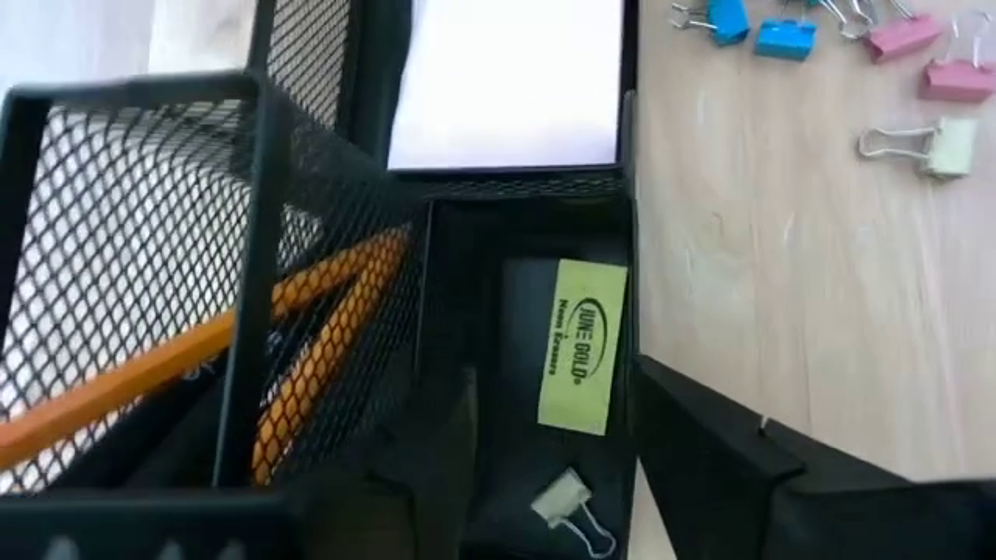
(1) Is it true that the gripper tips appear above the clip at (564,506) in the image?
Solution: yes
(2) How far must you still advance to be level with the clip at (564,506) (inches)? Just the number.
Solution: 0.9
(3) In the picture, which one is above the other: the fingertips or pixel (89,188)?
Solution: pixel (89,188)
